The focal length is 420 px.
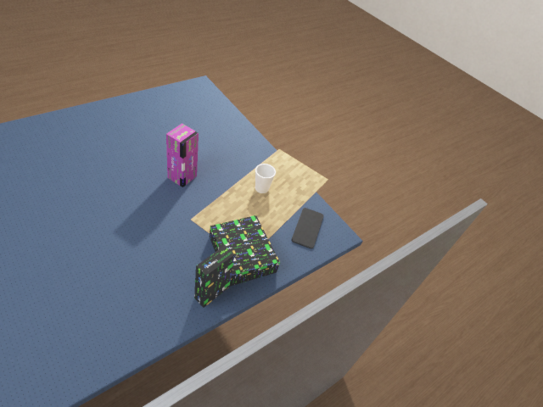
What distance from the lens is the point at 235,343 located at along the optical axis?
1895 mm

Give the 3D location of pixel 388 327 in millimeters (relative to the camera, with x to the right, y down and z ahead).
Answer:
(576, 613, 2073)

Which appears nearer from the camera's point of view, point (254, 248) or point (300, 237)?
point (254, 248)

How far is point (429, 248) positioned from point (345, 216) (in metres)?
1.574

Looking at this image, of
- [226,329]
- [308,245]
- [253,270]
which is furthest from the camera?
[226,329]

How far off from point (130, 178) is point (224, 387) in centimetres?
90.0

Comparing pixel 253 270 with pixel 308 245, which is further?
pixel 308 245

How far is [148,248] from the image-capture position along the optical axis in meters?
1.250

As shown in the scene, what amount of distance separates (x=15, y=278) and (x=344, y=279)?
1546 millimetres

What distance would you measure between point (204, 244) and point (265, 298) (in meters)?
0.251

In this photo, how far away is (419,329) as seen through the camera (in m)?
2.095

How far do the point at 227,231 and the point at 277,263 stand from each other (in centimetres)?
17.7

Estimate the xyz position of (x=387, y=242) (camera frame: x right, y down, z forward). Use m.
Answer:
(0.672, 0.224, 2.436)

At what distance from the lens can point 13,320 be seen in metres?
1.048

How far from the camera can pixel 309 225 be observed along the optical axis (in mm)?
1396

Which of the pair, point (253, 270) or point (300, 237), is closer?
point (253, 270)

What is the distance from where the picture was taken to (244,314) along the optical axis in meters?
1.997

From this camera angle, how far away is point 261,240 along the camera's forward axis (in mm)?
1261

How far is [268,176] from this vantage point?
146.7 cm

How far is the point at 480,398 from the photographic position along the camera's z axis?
6.280 feet

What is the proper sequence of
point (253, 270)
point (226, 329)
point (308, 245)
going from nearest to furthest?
point (253, 270), point (308, 245), point (226, 329)

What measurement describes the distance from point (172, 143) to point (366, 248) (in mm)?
1431

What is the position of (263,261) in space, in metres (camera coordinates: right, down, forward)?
(-0.023, 0.168, 1.213)
